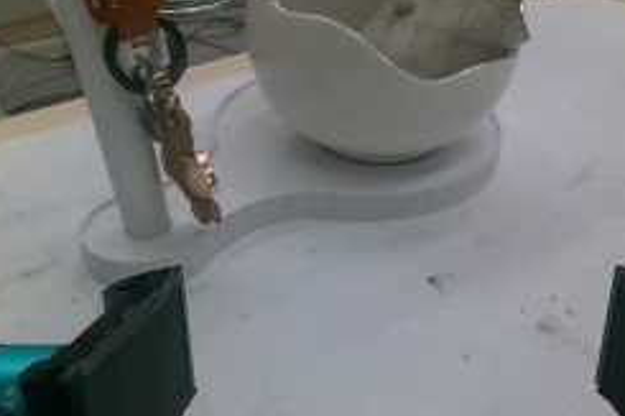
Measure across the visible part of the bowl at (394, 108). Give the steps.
Real size ≈ 12.0 cm
Edge pixels: (256, 75), (511, 75)
Size in the image = 511 - 256 = 255 px
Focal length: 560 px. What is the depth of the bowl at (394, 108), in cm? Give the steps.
Depth = focal length * real size / size in the image = 560 * 12.0 / 255 = 26.4 cm
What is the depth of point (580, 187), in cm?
30.8
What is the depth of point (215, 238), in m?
0.252
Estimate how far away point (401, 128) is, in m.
0.256
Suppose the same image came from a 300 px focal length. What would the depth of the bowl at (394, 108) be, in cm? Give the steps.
Depth = focal length * real size / size in the image = 300 * 12.0 / 255 = 14.1 cm
